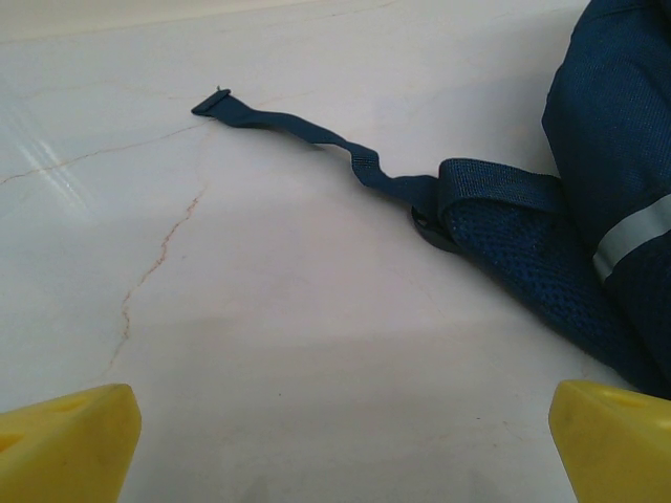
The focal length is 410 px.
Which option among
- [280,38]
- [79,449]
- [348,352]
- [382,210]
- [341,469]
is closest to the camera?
[79,449]

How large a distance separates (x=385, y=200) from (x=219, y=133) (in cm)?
11.6

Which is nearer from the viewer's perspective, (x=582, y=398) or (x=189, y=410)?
(x=582, y=398)

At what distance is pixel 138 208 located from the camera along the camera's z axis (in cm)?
21.6

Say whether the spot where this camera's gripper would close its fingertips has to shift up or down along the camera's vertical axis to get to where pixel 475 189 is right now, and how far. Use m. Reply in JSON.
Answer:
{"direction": "up", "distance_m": 0.059}

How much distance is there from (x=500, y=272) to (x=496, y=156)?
0.086m

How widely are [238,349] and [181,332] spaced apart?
2.6cm

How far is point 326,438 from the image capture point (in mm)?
139

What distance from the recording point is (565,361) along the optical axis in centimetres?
14.7

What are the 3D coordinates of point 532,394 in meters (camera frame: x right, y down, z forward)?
(0.068, 0.050, 0.141)

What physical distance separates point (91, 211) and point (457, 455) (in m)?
0.209

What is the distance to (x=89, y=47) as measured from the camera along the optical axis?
34.6 centimetres

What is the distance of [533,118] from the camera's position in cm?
23.1

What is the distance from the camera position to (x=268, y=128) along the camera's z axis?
247 mm

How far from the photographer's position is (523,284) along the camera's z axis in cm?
15.1

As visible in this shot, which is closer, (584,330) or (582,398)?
(582,398)

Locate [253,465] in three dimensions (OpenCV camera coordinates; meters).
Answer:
(-0.027, 0.071, 0.135)

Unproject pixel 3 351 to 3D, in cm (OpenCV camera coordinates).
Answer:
(-13.8, 4.2, 17.0)

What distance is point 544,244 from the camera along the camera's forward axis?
157 millimetres

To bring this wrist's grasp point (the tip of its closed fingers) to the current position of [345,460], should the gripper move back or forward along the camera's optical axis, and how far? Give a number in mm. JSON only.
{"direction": "forward", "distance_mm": 40}

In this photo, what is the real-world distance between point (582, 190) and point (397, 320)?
83 mm

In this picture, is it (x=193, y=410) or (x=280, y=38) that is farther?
(x=280, y=38)

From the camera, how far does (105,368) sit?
16.1cm

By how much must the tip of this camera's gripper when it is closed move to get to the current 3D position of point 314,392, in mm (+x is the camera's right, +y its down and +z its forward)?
(-10, 16, 55)

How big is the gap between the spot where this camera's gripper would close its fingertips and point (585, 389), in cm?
5.1

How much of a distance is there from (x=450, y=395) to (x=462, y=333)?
25 mm

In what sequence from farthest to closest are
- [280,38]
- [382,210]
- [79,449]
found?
[280,38] > [382,210] > [79,449]
